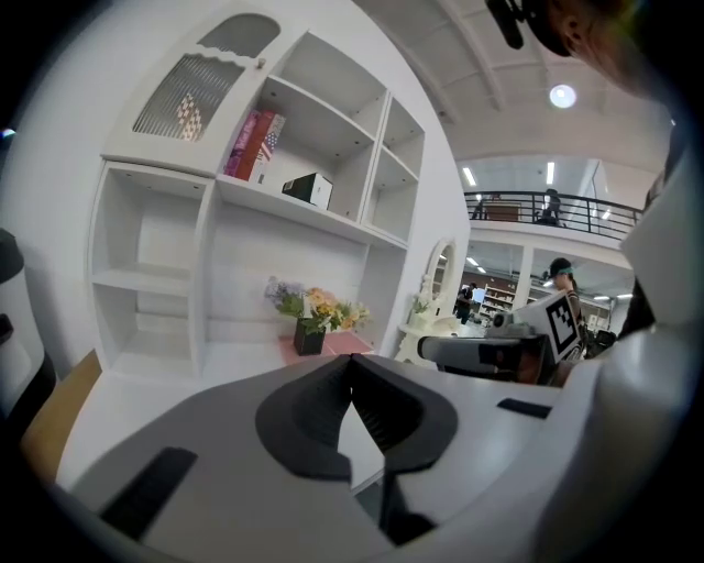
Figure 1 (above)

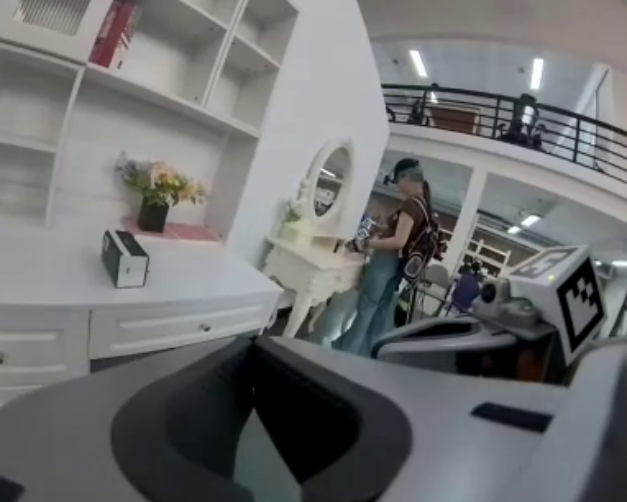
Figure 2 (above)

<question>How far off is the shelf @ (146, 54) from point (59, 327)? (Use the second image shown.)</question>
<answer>approximately 980 mm</answer>
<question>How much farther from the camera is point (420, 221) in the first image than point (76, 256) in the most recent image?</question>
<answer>712 mm</answer>
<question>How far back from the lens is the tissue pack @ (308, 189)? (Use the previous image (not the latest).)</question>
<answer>approximately 405 mm</answer>
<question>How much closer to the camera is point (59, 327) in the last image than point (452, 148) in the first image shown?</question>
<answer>3052 mm</answer>
